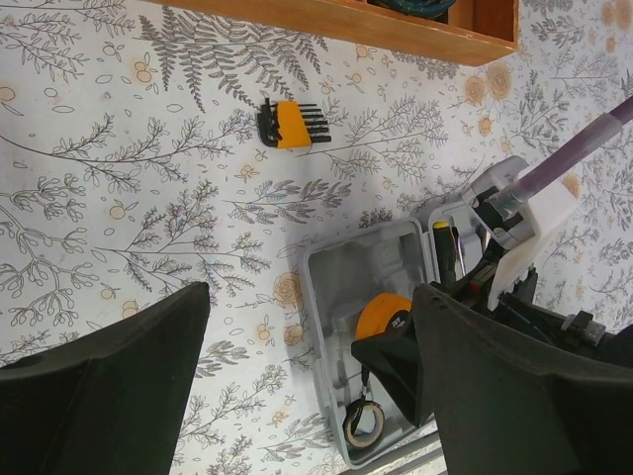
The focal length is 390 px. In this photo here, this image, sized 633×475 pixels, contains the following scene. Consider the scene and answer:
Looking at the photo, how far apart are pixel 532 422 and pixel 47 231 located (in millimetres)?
270

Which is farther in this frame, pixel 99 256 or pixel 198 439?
pixel 198 439

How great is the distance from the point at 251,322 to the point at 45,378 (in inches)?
9.60

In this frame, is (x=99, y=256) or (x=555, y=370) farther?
(x=99, y=256)

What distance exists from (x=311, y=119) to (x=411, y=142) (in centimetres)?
10.8

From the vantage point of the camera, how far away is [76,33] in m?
0.237

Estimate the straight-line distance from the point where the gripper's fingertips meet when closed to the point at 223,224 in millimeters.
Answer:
157

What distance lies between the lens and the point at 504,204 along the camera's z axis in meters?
0.186

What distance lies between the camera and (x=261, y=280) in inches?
11.94

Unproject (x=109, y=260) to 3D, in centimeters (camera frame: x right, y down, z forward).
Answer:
(-13.9, 1.2, 25.3)

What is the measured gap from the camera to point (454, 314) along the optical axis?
109 millimetres

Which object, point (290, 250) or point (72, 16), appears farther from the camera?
point (290, 250)

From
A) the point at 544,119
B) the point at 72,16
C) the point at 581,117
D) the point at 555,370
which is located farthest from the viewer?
the point at 581,117

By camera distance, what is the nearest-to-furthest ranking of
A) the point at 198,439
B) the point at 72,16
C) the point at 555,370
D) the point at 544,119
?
the point at 555,370 < the point at 72,16 < the point at 198,439 < the point at 544,119

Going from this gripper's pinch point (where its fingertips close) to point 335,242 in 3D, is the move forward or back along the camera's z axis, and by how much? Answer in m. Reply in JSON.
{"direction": "forward", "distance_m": 0.158}

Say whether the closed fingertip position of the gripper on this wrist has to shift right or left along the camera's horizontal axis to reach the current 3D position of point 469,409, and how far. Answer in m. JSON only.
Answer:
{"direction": "right", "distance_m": 0.042}

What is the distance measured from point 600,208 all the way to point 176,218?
551mm

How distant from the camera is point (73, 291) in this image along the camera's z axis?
24.5 cm

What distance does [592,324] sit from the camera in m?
0.210

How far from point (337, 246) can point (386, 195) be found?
70mm

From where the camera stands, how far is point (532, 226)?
0.183 m

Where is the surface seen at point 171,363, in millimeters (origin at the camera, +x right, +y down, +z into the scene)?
(-43, 35, 111)

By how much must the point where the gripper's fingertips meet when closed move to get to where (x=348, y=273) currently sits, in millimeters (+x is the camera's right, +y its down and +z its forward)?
(29, 8, 185)

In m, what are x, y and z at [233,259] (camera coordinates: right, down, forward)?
(-0.065, 0.013, 0.292)

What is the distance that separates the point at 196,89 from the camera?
0.272 metres

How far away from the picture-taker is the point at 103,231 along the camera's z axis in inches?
9.87

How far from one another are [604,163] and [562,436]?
1.957 feet
